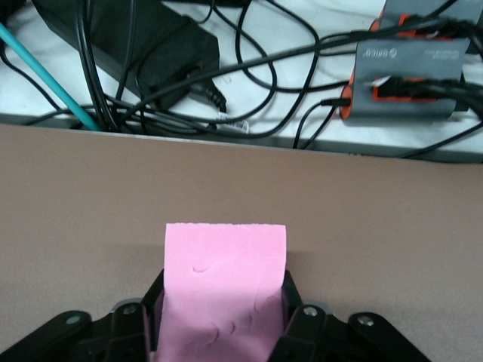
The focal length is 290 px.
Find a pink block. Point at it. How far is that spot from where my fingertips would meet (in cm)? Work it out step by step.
Where the fingertips would meet: at (225, 294), depth ≈ 16.4 cm
Pink block: at (225, 269), depth ≈ 13.8 cm
Forward = object depth − fingertip depth = 13.8 − 16.4 = -2.6 cm
Right of the fingertips ≈ 0.2 cm
Down from the fingertips ≈ -2.2 cm
Total distance = √(forward² + right² + down²) = √((-2.6)² + 0.2² + (-2.2)²) = 3.4 cm
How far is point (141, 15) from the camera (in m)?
0.272
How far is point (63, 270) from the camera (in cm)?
19.4
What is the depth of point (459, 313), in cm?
19.2
